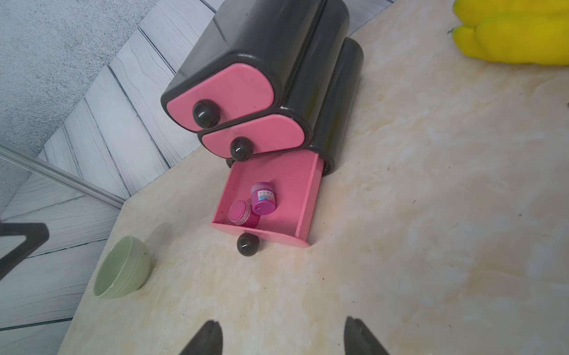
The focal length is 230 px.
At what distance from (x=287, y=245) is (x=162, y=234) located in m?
0.337

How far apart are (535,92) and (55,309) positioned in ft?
3.258

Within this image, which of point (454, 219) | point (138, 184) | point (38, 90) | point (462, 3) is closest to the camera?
point (454, 219)

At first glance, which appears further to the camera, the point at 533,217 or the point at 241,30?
the point at 241,30

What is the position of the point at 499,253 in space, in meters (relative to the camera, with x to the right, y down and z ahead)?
(0.165, 0.055, 0.175)

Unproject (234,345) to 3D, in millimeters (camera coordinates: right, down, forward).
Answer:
(-58, 185, 262)

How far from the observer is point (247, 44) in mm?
213

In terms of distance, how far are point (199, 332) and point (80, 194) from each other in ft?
2.970

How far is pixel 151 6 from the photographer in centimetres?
44.6

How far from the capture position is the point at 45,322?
56.4 centimetres

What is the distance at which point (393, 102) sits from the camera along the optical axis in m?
0.310

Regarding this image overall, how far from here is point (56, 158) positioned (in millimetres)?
658

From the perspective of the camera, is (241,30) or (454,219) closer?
(454,219)

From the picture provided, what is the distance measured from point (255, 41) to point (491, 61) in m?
0.242

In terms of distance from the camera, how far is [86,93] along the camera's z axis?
54.7 centimetres

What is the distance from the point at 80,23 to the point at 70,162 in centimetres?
38.9

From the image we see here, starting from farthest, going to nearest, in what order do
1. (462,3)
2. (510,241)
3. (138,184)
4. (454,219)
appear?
1. (138,184)
2. (462,3)
3. (454,219)
4. (510,241)

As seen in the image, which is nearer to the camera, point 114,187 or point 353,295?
point 353,295

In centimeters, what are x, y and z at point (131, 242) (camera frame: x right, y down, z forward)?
(-28.7, 11.4, 42.7)

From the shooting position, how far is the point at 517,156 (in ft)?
0.660

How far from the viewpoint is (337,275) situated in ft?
0.773

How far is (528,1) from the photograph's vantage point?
203 millimetres

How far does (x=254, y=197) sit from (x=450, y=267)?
8.69 inches
